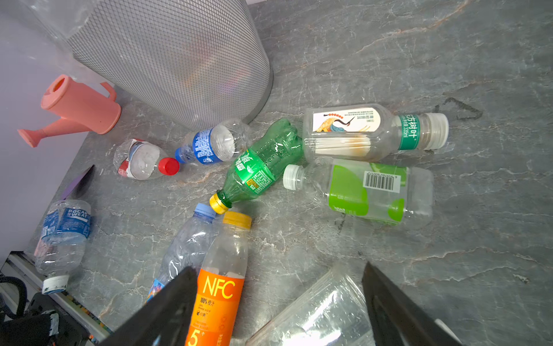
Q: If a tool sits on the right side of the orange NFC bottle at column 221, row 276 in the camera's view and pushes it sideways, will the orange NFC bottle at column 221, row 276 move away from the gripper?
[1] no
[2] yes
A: [2] yes
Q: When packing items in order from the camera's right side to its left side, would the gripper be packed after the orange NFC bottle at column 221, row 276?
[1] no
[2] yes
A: [1] no
